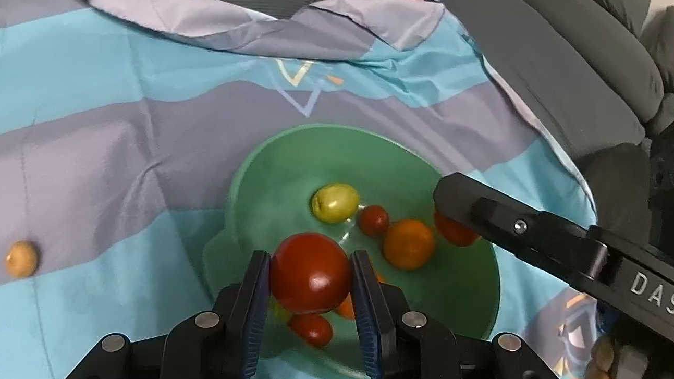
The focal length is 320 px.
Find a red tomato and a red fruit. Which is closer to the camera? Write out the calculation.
Red tomato: at (309, 279), depth ≈ 10.6 cm
Red fruit: at (373, 220), depth ≈ 28.7 cm
Comparison: 10.6 < 28.7
Answer: red tomato
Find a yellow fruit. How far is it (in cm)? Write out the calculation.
Location: (335, 204)
Edges: (310, 203), (359, 203)
Apparent span = 359 − 310 = 49 px
Physical span ≈ 4.4 cm
Distance = focal length × physical span ÷ apparent span = 320 × 4.4 ÷ 49 = 28.7 cm
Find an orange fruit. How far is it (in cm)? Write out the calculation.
Location: (408, 241)
Edges: (409, 219), (409, 270)
Apparent span = 270 − 219 = 51 px
Physical span ≈ 4.4 cm
Distance = focal length × physical span ÷ apparent span = 320 × 4.4 ÷ 51 = 27.6 cm
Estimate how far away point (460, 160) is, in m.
0.475
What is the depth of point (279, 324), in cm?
13.6
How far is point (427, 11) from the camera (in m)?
0.561
